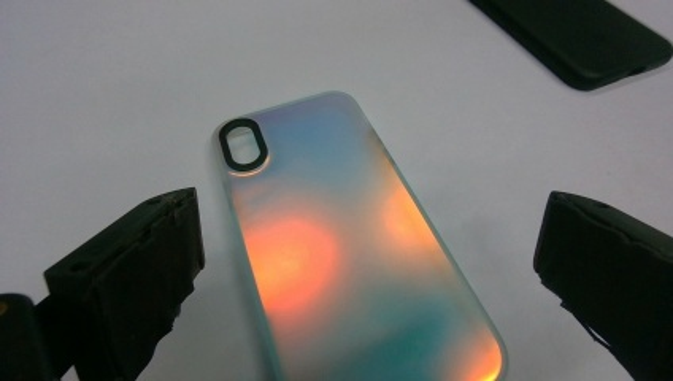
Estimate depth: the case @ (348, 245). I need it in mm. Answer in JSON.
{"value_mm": 141}
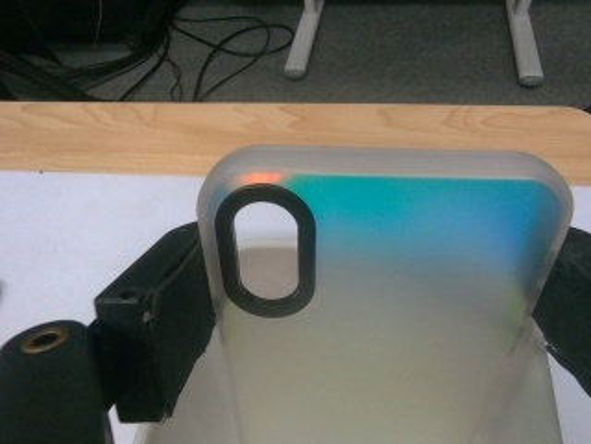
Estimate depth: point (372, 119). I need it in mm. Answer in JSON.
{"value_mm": 309}
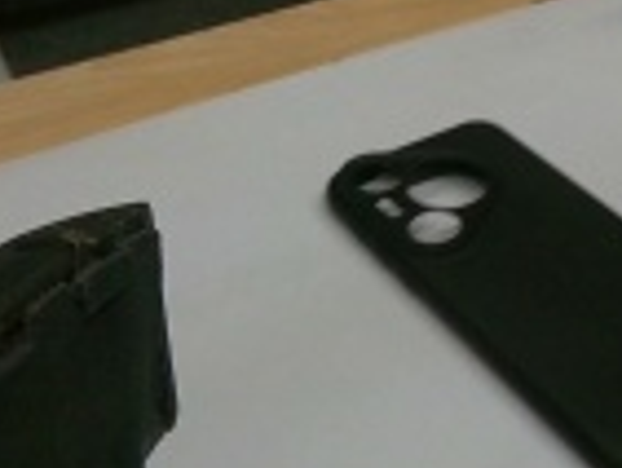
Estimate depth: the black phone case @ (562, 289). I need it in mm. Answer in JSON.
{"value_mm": 293}
